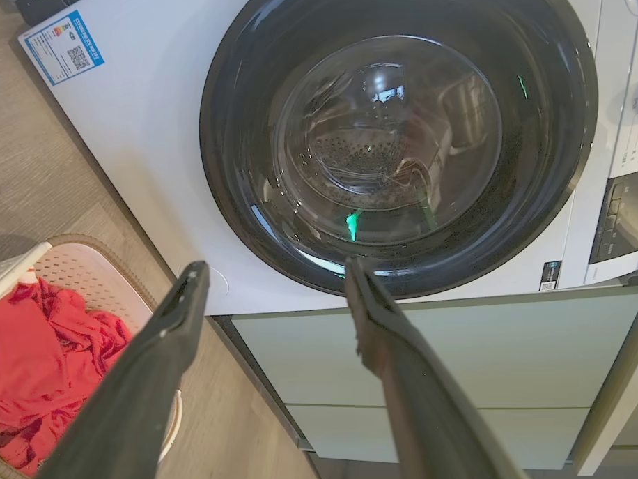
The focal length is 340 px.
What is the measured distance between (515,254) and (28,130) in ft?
2.40

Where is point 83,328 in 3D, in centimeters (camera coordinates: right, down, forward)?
(-31.2, 11.8, 42.6)

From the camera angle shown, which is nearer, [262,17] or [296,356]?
[262,17]

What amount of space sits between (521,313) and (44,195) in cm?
81.9

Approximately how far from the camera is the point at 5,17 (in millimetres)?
432

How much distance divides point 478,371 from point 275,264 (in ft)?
1.79

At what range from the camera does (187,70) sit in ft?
1.38

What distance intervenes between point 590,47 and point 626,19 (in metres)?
0.05

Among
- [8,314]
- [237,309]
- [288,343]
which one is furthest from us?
[288,343]

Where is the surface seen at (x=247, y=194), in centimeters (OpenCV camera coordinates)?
(-10.7, -6.7, 50.1)

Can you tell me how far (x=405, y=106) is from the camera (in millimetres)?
440

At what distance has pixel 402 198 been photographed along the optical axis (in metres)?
0.52

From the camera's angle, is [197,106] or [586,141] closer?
[586,141]

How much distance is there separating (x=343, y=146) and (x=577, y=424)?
0.91 m

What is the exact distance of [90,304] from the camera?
18.37 inches

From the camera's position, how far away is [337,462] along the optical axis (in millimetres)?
1475

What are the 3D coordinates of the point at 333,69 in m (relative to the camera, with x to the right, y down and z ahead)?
(0.019, -0.212, 0.418)

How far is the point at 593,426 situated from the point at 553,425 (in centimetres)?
8.5

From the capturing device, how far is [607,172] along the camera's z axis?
44.0 centimetres

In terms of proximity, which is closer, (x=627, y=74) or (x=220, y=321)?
(x=627, y=74)

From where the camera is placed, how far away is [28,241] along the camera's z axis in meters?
0.44

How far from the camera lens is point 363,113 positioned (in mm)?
456

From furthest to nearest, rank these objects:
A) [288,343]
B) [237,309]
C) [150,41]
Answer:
[288,343], [237,309], [150,41]
